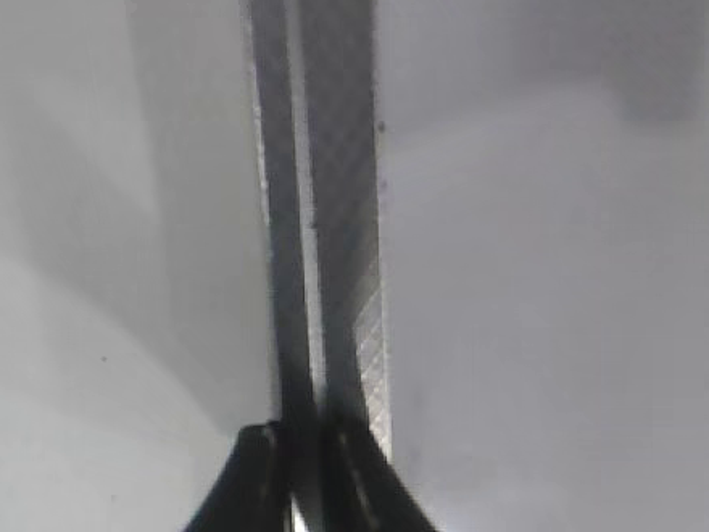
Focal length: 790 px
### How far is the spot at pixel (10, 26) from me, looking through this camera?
10.2 centimeters

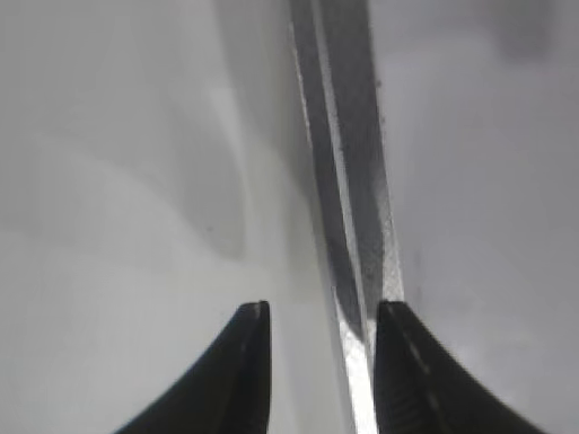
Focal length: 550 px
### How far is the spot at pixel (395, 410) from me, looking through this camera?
9.7 centimeters

